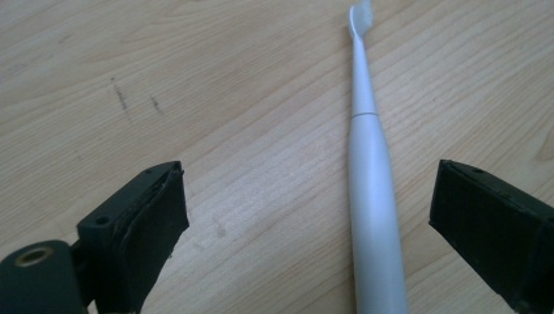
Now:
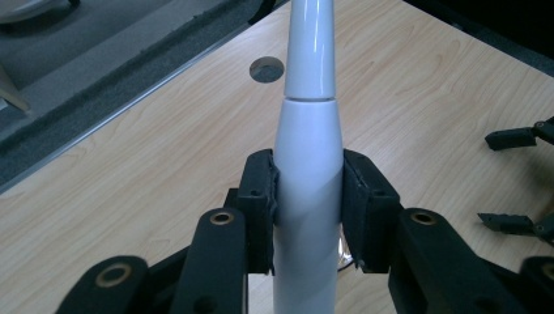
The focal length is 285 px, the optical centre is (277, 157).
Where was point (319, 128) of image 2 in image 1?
moved
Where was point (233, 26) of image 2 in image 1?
out of view
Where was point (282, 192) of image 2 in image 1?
moved
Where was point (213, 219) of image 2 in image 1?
on the gripper
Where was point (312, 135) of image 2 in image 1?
moved
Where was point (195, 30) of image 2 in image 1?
out of view
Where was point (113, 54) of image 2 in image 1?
out of view
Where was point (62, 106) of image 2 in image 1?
out of view
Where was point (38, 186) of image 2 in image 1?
out of view
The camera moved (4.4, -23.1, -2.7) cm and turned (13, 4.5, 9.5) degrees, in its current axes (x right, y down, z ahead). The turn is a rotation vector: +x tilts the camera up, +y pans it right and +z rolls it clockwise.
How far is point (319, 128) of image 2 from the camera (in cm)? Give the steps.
Same point in image 1: it moved, so can't triangulate
Estimated depth ~ 8.7 cm
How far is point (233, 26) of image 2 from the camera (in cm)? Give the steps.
Same point in image 1: out of view, so can't triangulate
Estimated depth ~ 134.0 cm
